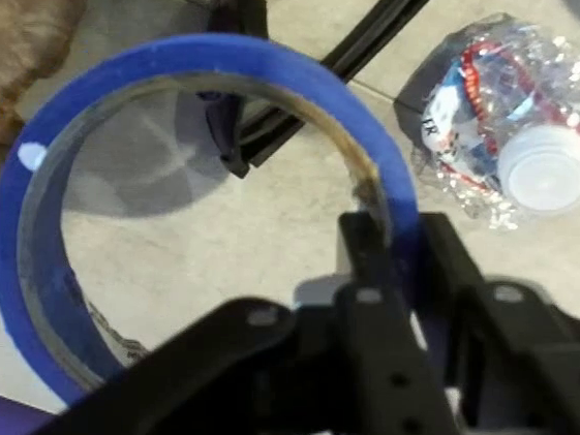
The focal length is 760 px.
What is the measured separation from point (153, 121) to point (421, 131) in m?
0.10

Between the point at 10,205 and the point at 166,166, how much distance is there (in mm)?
133

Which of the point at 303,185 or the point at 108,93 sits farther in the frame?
the point at 303,185

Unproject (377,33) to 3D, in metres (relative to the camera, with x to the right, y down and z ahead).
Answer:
(0.030, -0.063, 0.259)

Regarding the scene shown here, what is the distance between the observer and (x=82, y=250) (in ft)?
1.04

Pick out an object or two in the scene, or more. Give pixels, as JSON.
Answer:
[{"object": "crumpled clear plastic bottle", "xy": [521, 103]}]

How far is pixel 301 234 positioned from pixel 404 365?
0.21 meters

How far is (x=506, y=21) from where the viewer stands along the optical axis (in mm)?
261

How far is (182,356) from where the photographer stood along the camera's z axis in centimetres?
11.0

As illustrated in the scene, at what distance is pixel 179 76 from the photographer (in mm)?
156

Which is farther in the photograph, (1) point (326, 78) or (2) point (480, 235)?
(2) point (480, 235)

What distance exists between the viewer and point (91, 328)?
0.19 m

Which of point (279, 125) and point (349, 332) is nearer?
point (349, 332)

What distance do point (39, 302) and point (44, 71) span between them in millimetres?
80

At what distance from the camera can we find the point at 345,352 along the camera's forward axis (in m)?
0.11

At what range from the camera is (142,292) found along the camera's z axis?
0.33 metres

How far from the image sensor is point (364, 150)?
6.30 inches

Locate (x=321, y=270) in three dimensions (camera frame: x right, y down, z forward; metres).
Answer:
(0.013, 0.022, 0.324)
